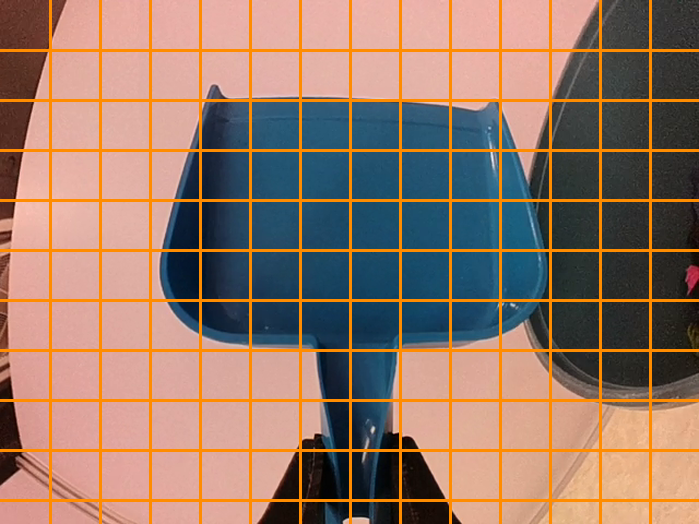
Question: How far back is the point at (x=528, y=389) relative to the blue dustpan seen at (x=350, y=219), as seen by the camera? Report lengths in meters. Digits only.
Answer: 0.293

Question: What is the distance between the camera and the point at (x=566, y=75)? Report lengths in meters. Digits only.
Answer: 0.225

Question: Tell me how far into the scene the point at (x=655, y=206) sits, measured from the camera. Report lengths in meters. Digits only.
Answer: 0.224

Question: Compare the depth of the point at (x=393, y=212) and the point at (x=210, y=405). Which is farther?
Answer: point at (x=210, y=405)

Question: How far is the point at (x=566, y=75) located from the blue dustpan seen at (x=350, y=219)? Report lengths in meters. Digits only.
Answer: 0.215

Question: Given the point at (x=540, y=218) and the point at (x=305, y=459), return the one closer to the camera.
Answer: point at (x=305, y=459)

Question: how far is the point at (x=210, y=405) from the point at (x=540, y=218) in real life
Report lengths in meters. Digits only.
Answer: 0.454

